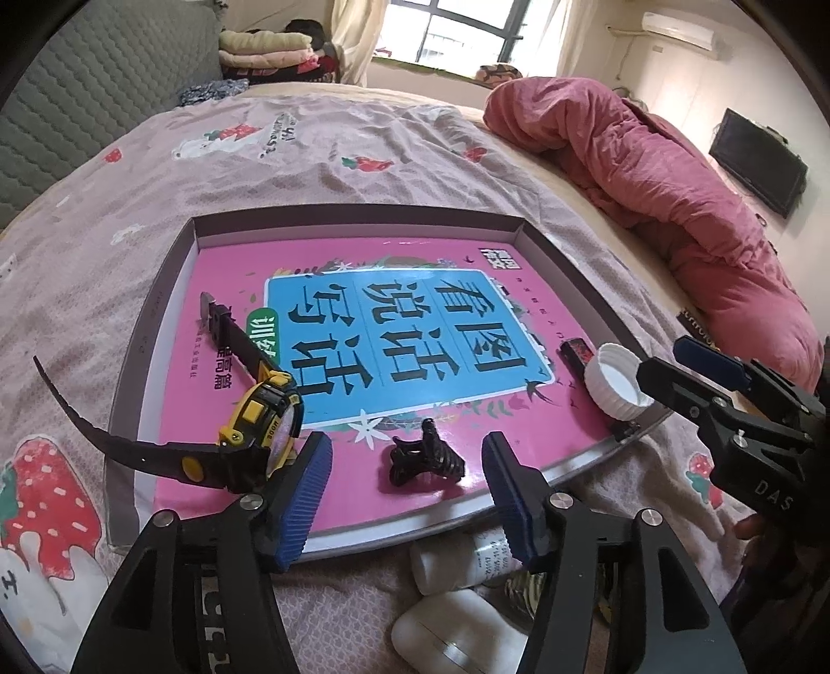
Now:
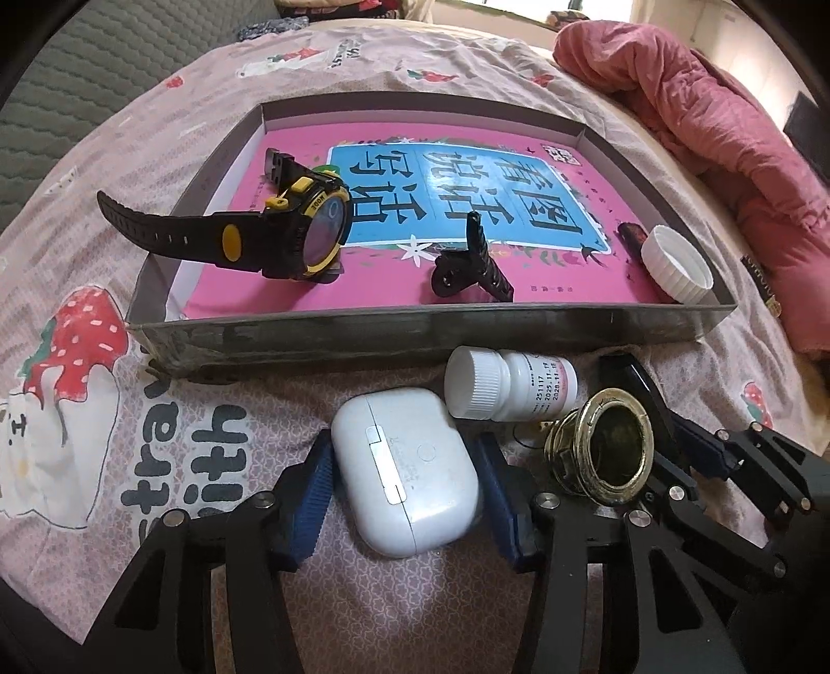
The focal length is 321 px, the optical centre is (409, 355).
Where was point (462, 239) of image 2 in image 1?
[411, 408]
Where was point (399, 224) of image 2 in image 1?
[346, 395]
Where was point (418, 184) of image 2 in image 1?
[361, 335]
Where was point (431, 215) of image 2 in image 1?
[378, 380]
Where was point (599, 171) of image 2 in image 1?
[538, 272]
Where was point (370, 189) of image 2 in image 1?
[313, 346]
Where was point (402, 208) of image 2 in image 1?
[348, 373]
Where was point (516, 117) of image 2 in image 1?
[454, 221]
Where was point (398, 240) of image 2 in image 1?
[348, 417]
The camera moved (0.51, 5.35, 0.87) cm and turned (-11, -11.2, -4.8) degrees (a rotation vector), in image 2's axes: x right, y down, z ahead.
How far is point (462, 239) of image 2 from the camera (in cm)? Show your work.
Match in image 1: (411, 408)
Lens distortion: small
With the camera's turn undone = (411, 408) rotated by (11, 11.2, 4.8) degrees = (472, 349)
Disparity in y = 349 - 239 = 110 px
Pixels from centre = 349 - 355 = -6 px
Depth = (focal length * move down - pixels from centre * move ahead) / disparity = (321 * 5.35 - (-6) * 0.87) / 110 = (1717.35 - (-5.22)) / 110 = 1722.57 / 110 = 15.7 cm
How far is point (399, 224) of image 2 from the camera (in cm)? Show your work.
Match in image 1: (346, 395)
Lens distortion: too large to triangulate
Depth ~ 15.0 cm
